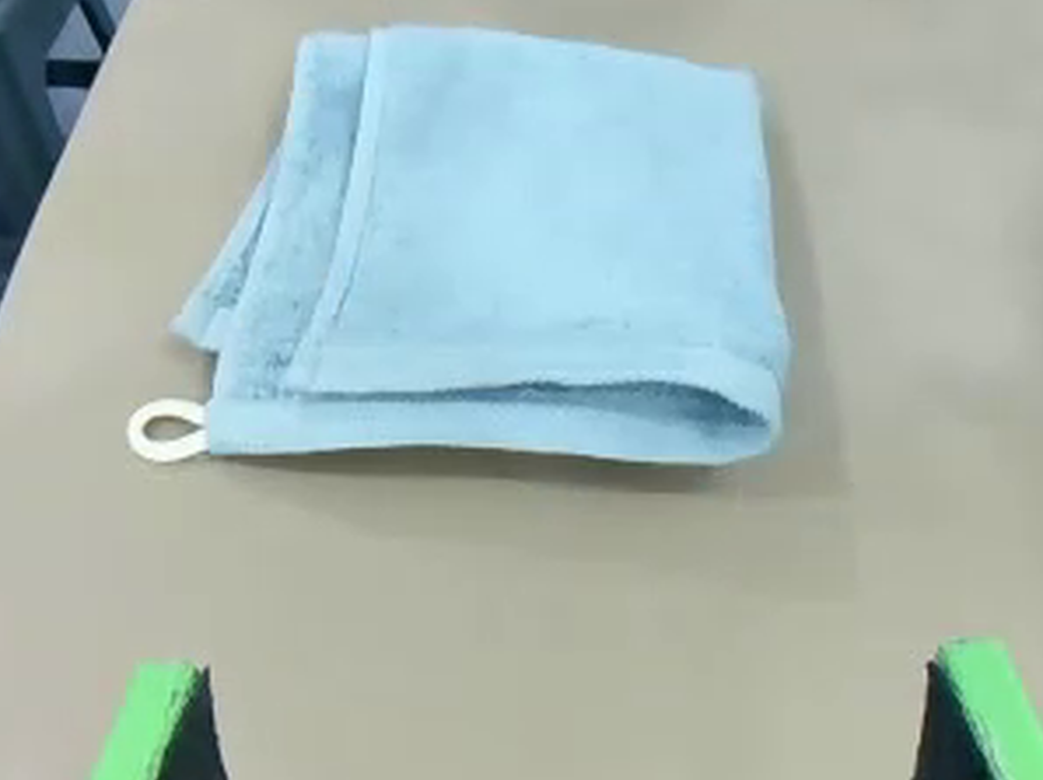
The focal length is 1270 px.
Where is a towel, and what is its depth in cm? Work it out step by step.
Pixel: (498, 243)
Opposite edges: (227, 238), (770, 251)
Span in the image = √((770 − 227)² + (251 − 238)²) = 543 px
Physical span ≈ 19.6 cm
Distance = focal length × physical span / span in the image = 1270 × 19.6 / 543 = 45.8 cm
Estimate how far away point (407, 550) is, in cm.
38.3
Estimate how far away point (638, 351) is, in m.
0.42
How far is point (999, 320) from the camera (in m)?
0.45
